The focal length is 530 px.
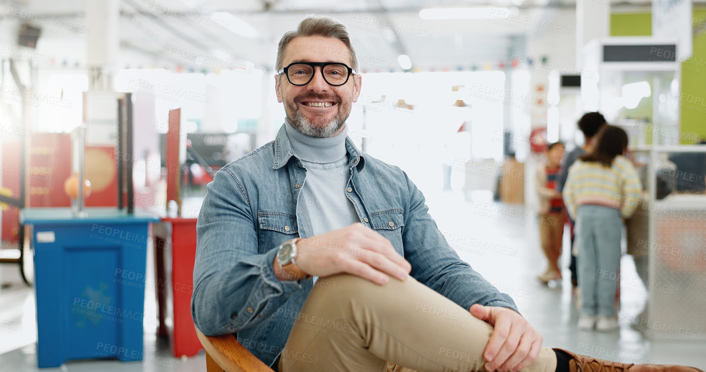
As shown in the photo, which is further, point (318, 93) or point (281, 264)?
point (318, 93)

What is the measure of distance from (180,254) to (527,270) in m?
3.81

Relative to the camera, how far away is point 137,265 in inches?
113

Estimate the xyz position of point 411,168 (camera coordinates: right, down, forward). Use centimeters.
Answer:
(146, -44, 1317)

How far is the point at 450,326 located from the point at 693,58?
974cm

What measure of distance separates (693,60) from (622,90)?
4.42 meters

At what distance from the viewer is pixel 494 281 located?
15.9ft

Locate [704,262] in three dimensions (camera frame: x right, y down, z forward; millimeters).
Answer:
(2233, 487, 3355)

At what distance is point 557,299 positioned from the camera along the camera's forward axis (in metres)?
4.45

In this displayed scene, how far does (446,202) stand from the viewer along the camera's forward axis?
1204cm

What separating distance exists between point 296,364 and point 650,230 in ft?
10.1

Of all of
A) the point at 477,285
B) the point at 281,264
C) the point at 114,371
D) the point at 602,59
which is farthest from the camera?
the point at 602,59

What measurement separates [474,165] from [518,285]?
30.8 feet

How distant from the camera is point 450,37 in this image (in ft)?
46.7

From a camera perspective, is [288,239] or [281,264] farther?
[288,239]

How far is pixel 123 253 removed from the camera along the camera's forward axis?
2.86 meters

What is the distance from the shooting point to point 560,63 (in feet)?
35.8

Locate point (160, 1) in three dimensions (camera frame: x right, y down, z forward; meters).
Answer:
(-3.57, -3.43, 9.78)

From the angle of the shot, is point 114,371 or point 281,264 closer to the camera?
point 281,264

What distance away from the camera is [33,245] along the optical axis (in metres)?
2.72

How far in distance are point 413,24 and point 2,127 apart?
27.0 ft

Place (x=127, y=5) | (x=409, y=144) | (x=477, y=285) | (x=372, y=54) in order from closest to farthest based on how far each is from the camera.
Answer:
(x=477, y=285) → (x=127, y=5) → (x=409, y=144) → (x=372, y=54)

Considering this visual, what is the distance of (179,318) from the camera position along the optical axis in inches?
118
